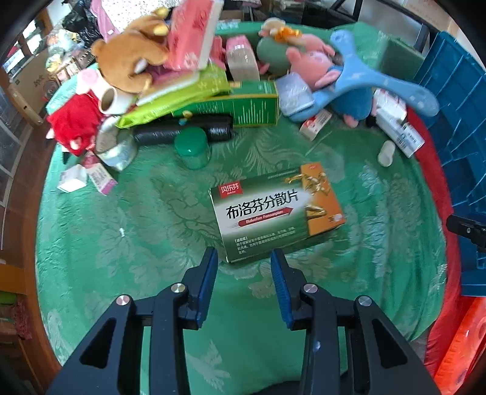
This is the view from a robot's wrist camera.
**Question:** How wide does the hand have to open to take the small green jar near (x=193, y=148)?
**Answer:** I'd put it at 3.8 cm.

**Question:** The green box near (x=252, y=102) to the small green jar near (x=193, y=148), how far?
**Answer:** 10.5 cm

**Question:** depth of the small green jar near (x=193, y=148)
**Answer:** It's roughly 21.1 cm from the lens.

